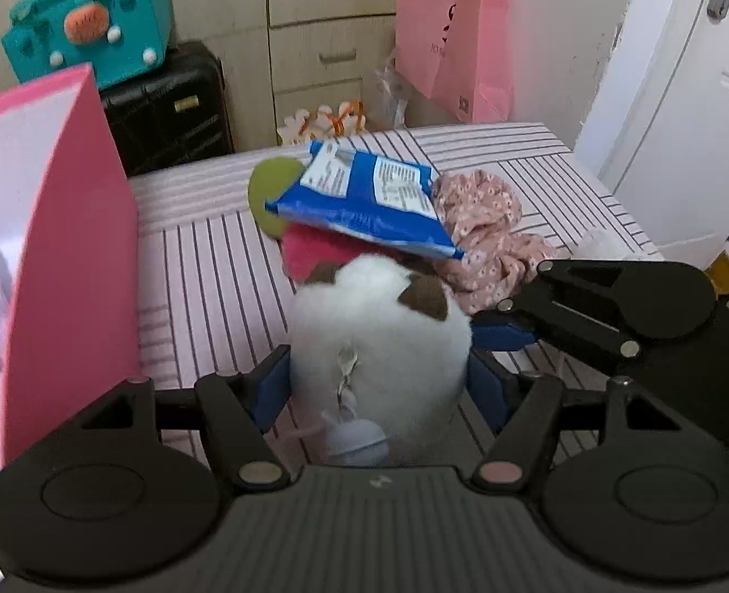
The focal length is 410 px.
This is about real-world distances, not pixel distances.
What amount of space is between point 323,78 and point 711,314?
3.426 feet

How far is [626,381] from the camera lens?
8.9cm

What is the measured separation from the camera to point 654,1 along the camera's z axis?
1.014 ft

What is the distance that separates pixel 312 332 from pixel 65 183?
11.4 cm

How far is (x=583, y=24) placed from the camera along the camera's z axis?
1.320 ft

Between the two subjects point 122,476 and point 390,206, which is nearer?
point 122,476

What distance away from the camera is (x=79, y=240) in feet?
0.444

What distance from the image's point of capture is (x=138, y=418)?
0.072 metres

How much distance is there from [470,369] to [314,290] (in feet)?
0.206

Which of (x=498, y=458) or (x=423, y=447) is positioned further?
(x=423, y=447)

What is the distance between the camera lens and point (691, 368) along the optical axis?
10.2cm

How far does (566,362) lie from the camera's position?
0.205 m

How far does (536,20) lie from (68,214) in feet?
2.123

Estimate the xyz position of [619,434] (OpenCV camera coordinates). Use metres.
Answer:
(0.050, 0.029, 0.067)

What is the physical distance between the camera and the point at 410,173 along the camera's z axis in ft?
0.801

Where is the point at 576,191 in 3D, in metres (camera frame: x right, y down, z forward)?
(0.171, -0.081, 0.291)
